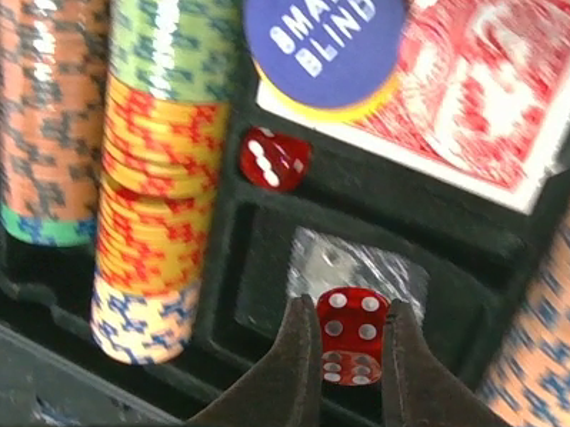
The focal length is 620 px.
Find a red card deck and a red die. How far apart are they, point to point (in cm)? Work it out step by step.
Red card deck: at (486, 86), depth ≈ 16.6 cm
Red die: at (276, 159), depth ≈ 20.3 cm
Gap across the image ≈ 6.3 cm
Depth gap = 20.3 - 16.6 = 3.7 cm
Distance = √(gap across the image² + depth gap²) = √(6.3² + 3.7²) = 7.3 cm
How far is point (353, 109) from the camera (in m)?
0.179
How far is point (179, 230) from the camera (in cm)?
21.3
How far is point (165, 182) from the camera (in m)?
0.200
